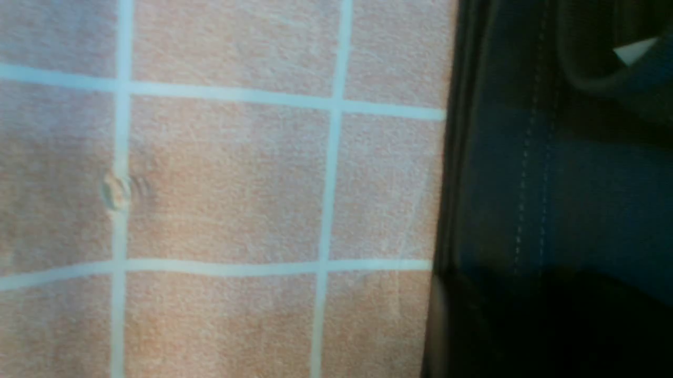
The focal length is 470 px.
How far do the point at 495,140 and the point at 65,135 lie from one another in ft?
0.324

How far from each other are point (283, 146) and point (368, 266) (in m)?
0.038

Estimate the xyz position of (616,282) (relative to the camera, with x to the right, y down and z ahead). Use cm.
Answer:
(6.6, 2.1, 11.4)

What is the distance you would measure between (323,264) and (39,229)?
6.4 centimetres

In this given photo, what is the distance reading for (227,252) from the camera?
0.113 meters

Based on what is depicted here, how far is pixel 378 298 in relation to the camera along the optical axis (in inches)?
4.89

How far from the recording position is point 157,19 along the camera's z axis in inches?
4.06

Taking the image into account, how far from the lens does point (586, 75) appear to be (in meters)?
0.115

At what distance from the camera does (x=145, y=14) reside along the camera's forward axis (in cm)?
10.3

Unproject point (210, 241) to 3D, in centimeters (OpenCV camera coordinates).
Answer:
(-3.0, 1.1, 11.2)

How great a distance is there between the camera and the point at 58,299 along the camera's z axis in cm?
10.6

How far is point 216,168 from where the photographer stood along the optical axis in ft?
0.361

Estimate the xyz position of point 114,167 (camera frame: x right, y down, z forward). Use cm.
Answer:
(-5.0, -0.6, 10.6)

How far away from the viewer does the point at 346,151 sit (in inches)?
4.61

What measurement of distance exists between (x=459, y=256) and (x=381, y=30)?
0.194 feet

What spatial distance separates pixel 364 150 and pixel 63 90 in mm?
68

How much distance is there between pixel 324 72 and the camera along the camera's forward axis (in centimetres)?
11.3

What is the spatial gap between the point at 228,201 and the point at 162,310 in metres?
0.030
